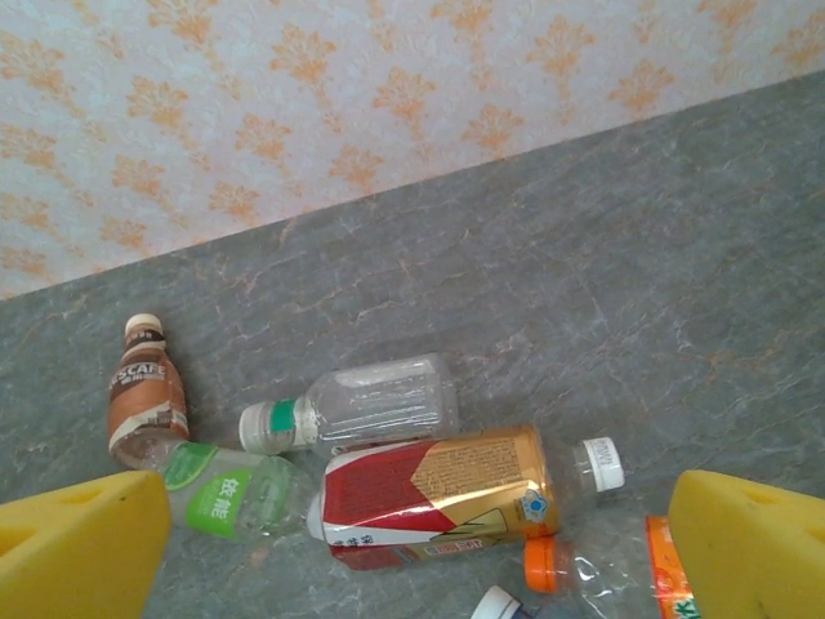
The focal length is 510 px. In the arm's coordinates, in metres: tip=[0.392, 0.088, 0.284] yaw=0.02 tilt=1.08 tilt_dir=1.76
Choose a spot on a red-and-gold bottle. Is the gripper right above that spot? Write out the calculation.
Red-and-gold bottle: at (438, 497)
Spot straight below the gripper: (548, 602)
Error right in the image ≈ -0.050 m
Error up in the image ≈ 0.050 m
Image right, in the arm's axes = (cos(yaw), sin(yaw)) = (cos(0.02), sin(0.02)) = (1.000, 0.020)
Image up, in the arm's axes = (-sin(yaw), cos(yaw)) = (-0.020, 1.000)
Move = error right × image right + error up × image up = -0.050 × (1.000, 0.020) + 0.050 × (-0.020, 1.000) = (-0.051, 0.049) m
Goal = tip + move = (0.392, 0.088) + (-0.051, 0.049) = (0.341, 0.137) m
Length of the move = √((-0.051)² + 0.049²) = 0.071 m
Lined up (within 0.02 m)? 0.071 ≥ 0.02, so no
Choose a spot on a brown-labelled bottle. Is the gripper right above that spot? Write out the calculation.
Brown-labelled bottle: at (145, 393)
Spot straight below the gripper: (548, 602)
Error right in the image ≈ -0.297 m
Error up in the image ≈ 0.148 m
Image right, in the arm's axes = (cos(yaw), sin(yaw)) = (cos(0.02), sin(0.02)) = (1.000, 0.020)
Image up, in the arm's axes = (-sin(yaw), cos(yaw)) = (-0.020, 1.000)
Move = error right × image right + error up × image up = -0.297 × (1.000, 0.020) + 0.148 × (-0.020, 1.000) = (-0.300, 0.142) m
Goal = tip + move = (0.392, 0.088) + (-0.300, 0.142) = (0.092, 0.230) m
Length of the move = √((-0.300)² + 0.142²) = 0.332 m
Lined up (within 0.02 m)? 0.332 ≥ 0.02, so no
